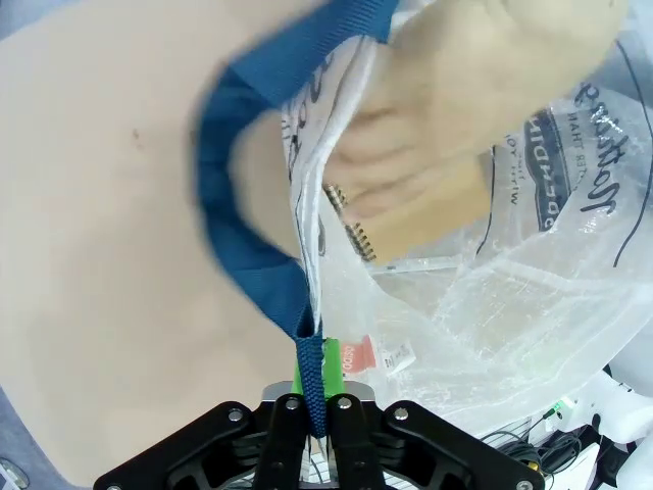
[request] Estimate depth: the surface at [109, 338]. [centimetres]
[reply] 35
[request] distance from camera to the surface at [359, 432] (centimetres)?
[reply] 9
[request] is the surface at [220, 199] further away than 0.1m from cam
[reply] yes
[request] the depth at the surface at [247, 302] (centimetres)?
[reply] 38
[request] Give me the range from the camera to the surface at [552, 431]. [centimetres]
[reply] 72
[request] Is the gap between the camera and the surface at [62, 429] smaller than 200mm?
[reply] no
